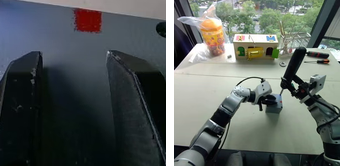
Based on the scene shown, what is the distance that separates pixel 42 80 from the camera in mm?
92

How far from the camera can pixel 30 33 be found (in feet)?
0.36

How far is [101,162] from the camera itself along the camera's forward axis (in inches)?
3.33

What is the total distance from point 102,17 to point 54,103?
4.2cm

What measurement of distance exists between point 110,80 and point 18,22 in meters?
0.04

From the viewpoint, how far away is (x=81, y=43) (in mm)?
109

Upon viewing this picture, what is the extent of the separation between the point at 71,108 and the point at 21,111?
0.085ft

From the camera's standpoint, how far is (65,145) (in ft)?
0.28

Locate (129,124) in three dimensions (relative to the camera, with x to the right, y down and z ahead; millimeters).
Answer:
(10, 9, 78)

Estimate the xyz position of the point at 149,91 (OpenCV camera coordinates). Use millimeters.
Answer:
(14, 2, 74)

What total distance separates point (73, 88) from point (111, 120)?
13 mm

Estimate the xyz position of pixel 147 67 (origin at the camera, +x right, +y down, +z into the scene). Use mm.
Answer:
(16, -4, 85)

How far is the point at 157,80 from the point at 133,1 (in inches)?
5.20

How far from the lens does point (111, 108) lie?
92 mm

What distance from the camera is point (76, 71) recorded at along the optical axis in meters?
0.10

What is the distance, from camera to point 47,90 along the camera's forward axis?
0.09 meters

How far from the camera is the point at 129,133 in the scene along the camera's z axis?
0.08 meters
